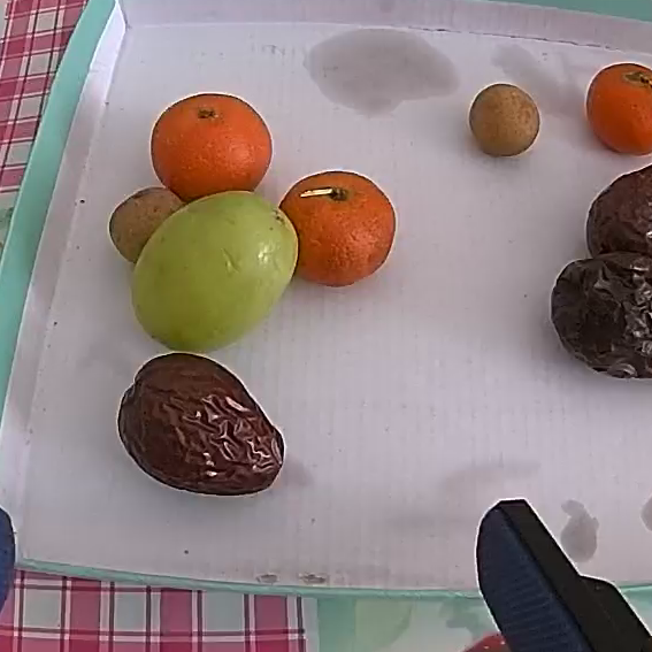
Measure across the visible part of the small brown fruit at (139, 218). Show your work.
Actual size: about 2.4 cm
Endpoints: (116, 247), (165, 187)
Size in the image = sqrt((165 - 116)^2 + (247 - 187)^2) = 77 px
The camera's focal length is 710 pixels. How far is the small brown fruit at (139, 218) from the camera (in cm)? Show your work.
Depth = focal length * actual size / size in the image = 710 * 2.4 / 77 = 22.1 cm
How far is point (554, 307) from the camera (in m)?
0.197
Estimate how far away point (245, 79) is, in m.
0.268
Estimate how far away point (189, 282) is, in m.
0.190
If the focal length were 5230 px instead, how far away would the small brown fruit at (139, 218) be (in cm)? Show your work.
Depth = focal length * actual size / size in the image = 5230 * 2.4 / 77 = 163.0 cm
